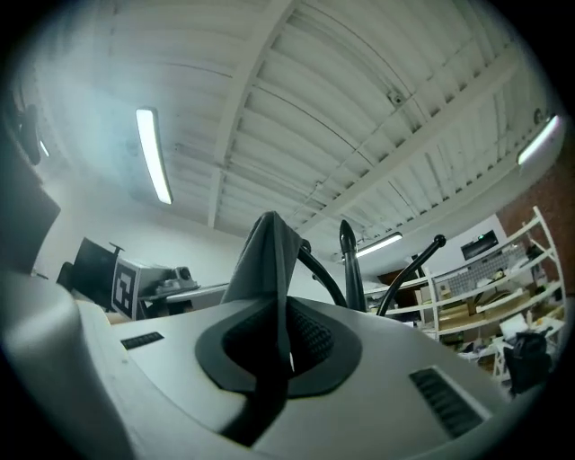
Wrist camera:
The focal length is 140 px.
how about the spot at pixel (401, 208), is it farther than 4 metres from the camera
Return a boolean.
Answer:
false
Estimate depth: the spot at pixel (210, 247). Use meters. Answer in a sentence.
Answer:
The depth at the spot at pixel (210, 247) is 2.15 metres.
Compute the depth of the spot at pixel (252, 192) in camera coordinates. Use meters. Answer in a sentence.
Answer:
The estimated depth of the spot at pixel (252, 192) from the camera is 1.78 metres.
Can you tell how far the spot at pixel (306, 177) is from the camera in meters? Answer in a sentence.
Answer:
The distance from the camera to the spot at pixel (306, 177) comes out to 1.51 metres.
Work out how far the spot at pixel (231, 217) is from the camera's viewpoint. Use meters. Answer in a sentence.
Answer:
The depth at the spot at pixel (231, 217) is 2.32 metres.
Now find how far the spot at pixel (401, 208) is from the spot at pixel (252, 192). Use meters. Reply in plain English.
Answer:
Straight-line distance, the spot at pixel (252, 192) to the spot at pixel (401, 208): 2.25 metres.
